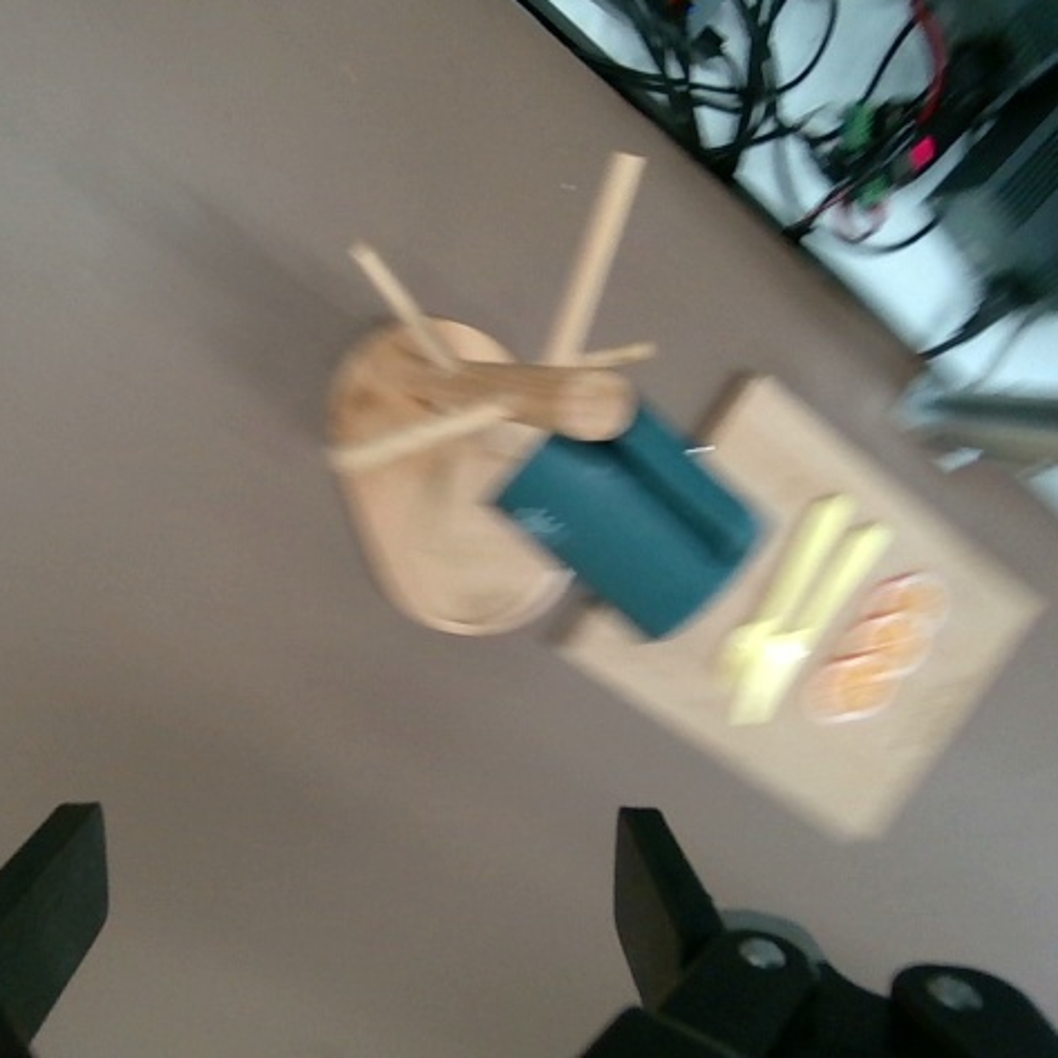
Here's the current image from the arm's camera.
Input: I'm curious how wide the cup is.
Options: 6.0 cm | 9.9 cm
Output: 6.0 cm
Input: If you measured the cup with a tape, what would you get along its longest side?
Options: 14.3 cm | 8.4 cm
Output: 8.4 cm
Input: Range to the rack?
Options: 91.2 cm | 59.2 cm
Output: 59.2 cm
